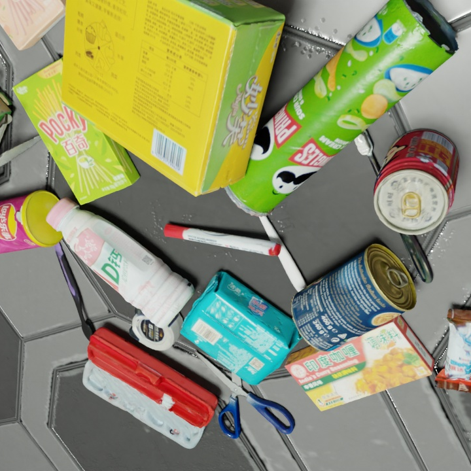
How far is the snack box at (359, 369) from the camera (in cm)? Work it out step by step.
Opposite edges: (298, 384), (422, 342)
Actual size across the line of sight ≈ 15.2 cm
Size in pixels = √((422 - 298)² + (384 - 342)²) = 131 px
Focal length ≈ 600 px
Distance = focal length × actual size / size in pixels = 600 × 15.2 / 131 = 69.6 cm
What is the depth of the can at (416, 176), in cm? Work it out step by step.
Opposite edges: (416, 129), (416, 235)
Actual size across the line of sight ≈ 9.4 cm
Size in pixels = 235 - 129 = 106 px
Distance = focal length × actual size / size in pixels = 600 × 9.4 / 106 = 53.2 cm
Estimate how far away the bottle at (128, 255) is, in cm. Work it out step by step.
Opposite edges: (51, 208), (181, 311)
Actual size across the line of sight ≈ 20.3 cm
Size in pixels = √((181 - 51)² + (311 - 208)²) = 166 px
Distance = focal length × actual size / size in pixels = 600 × 20.3 / 166 = 73.4 cm
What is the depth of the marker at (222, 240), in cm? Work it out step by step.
Opposite edges: (164, 229), (280, 250)
Actual size across the line of sight ≈ 13.4 cm
Size in pixels = √((280 - 164)² + (250 - 229)²) = 118 px
Distance = focal length × actual size / size in pixels = 600 × 13.4 / 118 = 68.1 cm
